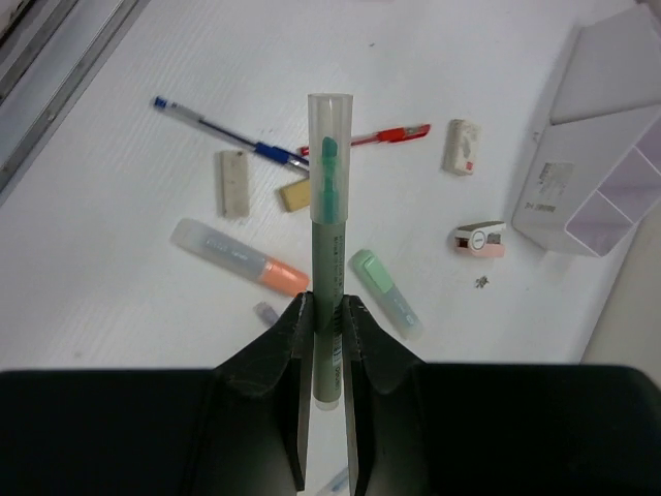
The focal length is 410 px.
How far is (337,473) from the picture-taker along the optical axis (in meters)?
0.420

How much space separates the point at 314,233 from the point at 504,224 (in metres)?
0.393

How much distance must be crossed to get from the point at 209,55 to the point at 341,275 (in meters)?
0.268

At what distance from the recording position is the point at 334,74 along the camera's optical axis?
37.4cm

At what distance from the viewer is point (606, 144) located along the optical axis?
17.14 inches

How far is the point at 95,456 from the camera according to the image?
30 millimetres

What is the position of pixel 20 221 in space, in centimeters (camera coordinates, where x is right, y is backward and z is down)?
(-21.1, -27.7, -1.7)

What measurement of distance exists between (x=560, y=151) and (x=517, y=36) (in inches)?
5.73

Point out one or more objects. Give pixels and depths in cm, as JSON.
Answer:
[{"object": "organizer box", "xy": [558, 207], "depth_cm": 45.5}]

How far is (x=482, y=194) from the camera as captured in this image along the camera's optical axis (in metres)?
0.477

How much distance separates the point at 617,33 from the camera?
1.573ft

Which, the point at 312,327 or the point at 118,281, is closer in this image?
the point at 312,327

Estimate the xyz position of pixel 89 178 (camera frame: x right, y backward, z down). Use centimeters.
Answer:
(-17.3, -29.4, -4.9)

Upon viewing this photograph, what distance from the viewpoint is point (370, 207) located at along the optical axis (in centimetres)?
40.7

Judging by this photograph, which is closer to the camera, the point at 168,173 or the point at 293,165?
the point at 168,173

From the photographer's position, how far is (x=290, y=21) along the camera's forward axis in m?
0.351

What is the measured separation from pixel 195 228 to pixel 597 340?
1.979ft

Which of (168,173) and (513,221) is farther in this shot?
(513,221)
